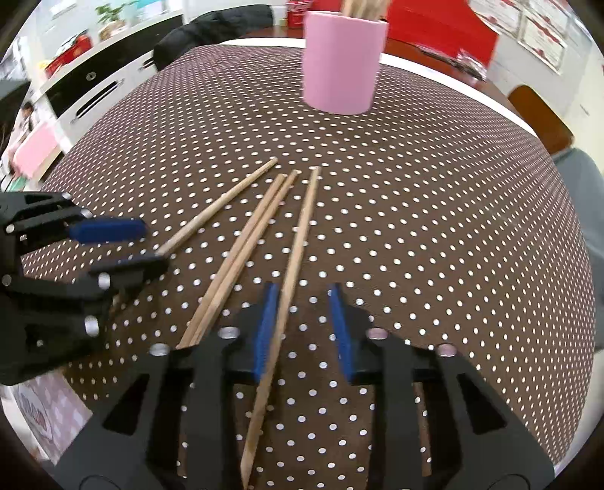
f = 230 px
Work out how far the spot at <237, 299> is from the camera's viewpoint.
12.6cm.
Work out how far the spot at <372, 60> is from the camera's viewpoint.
17.4cm.
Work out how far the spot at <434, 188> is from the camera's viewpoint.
17.4cm.
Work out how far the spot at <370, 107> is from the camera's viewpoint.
23.3cm.
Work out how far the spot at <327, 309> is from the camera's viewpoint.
12.5cm.
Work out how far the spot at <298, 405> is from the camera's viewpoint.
9.7cm.
